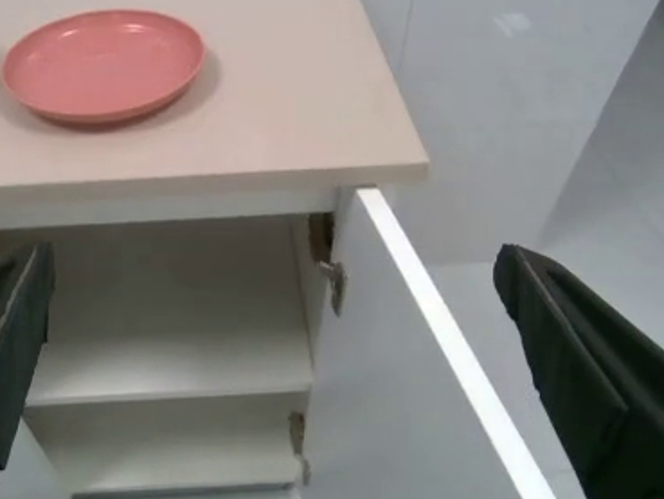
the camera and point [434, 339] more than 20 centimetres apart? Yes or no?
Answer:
Yes
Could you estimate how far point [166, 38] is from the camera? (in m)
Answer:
0.530
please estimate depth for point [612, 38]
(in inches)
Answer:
44.2
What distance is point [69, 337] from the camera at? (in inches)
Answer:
28.8
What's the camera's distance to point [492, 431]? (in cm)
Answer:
33.9
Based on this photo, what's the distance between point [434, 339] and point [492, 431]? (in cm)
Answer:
6.6
